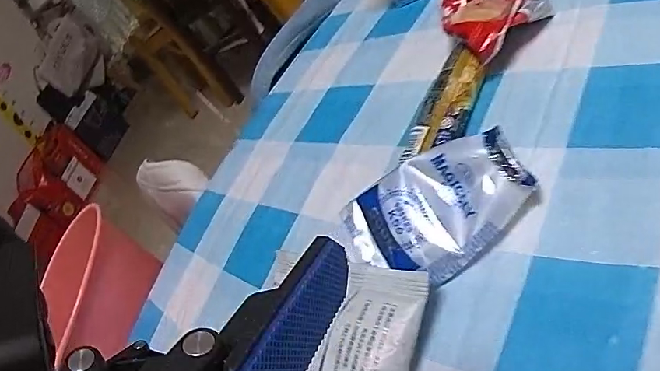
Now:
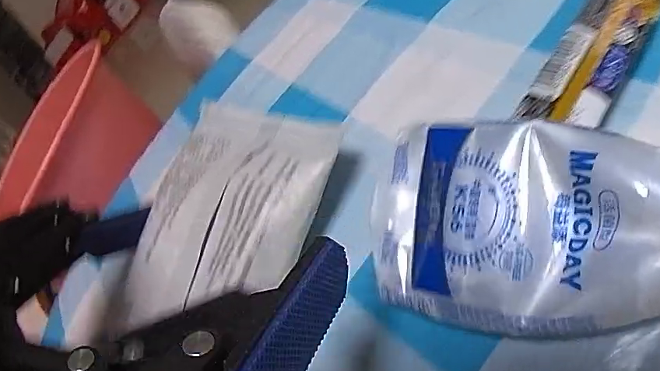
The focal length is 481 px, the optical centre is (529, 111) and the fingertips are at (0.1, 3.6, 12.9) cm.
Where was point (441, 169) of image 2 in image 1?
[375, 211]
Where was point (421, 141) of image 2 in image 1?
[355, 207]
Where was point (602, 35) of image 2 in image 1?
[432, 127]
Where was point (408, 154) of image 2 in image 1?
[353, 219]
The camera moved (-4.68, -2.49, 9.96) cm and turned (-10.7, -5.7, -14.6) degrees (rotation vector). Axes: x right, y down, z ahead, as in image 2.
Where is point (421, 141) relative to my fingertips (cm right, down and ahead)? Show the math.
In image 1: (355, 207)
Lens distortion: too large to triangulate
Depth by eye ≈ 13.0 cm
Right of the camera = (x − centre x) × depth ÷ focal length = (421 − 529) × 13.0 ÷ 481 = -2.9 cm
Down from the camera = (y − centre y) × depth ÷ focal length = (141 − 111) × 13.0 ÷ 481 = 0.8 cm
From the fingertips = (right, down, depth) − fingertips = (-2.9, 0.8, 13.0) − (0.1, 3.6, 12.9) = (-3.0, -2.8, 0.1) cm
Would the fingertips close on that exact spot? no
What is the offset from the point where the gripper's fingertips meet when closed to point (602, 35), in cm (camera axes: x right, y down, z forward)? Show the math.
In image 1: (432, 127)
Lens distortion: small
Corrected for the turn = (432, 127) rotated by (10.7, 5.7, 14.6) degrees = (490, 19)
Shift in x = 490 − 602 = -112 px
Pixels from centre = 490 − 529 = -39 px
Depth = (focal length × move right − pixels from centre × move ahead) ÷ shift = (481 × (-4.68) − (-39) × 9.96) ÷ (-112) = (-2251.08 − (-388.44)) ÷ (-112) = -1862.64 ÷ (-112) = 16.6 cm
Right of the camera = (x − centre x) × depth ÷ focal length = (602 − 529) × 16.6 ÷ 481 = 2.5 cm
Down from the camera = (y − centre y) × depth ÷ focal length = (35 − 111) × 16.6 ÷ 481 = -2.6 cm
From the fingertips = (right, down, depth) − fingertips = (2.5, -2.6, 16.6) − (0.1, 3.6, 12.9) = (2.4, -6.2, 3.7) cm
Would the fingertips close on that exact spot? no
